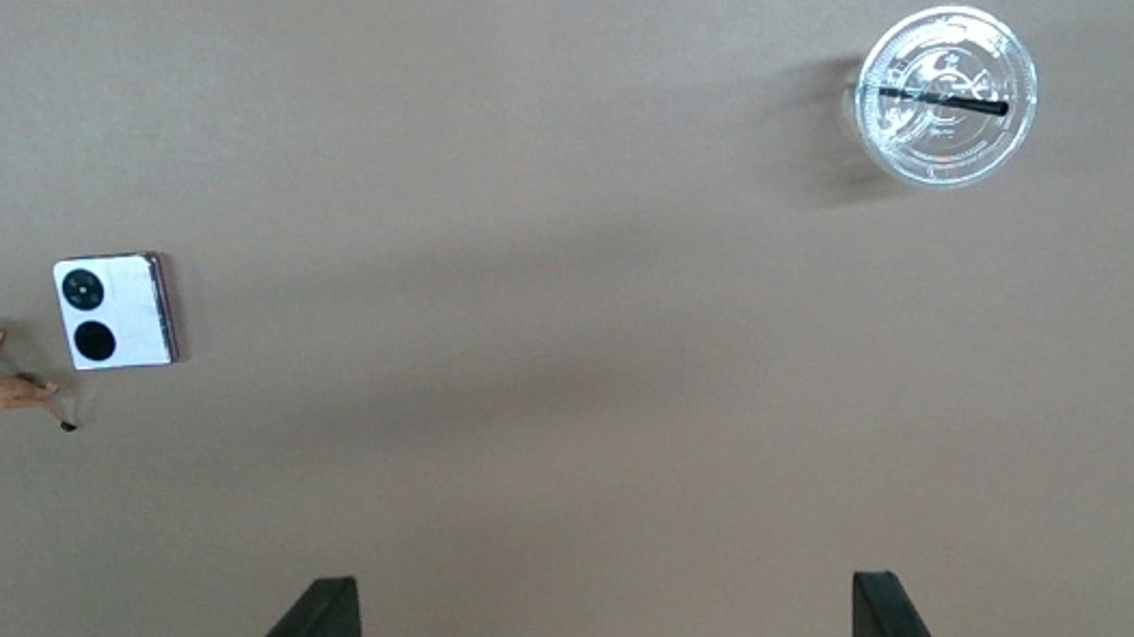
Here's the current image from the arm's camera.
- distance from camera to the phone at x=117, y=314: 24.4in.
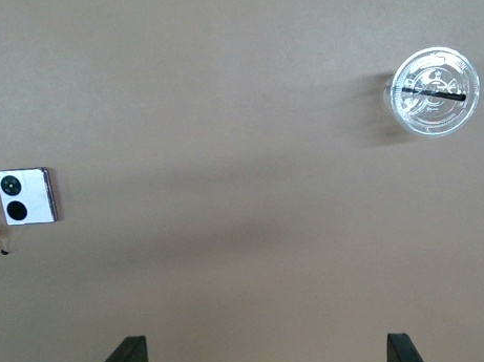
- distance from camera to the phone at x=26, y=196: 24.2in.
